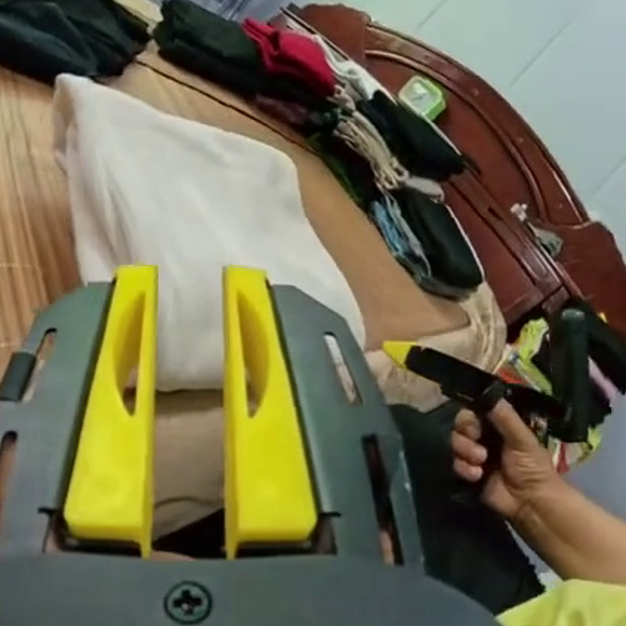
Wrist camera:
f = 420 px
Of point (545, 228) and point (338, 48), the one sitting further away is point (338, 48).
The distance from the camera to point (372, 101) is 1.3 metres.
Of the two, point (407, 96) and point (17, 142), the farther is point (407, 96).
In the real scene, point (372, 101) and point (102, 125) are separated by 1.3 metres, point to point.
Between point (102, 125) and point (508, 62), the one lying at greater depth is point (508, 62).
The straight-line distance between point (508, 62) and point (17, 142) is 2.1 metres.
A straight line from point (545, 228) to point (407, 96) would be 0.9 metres long.
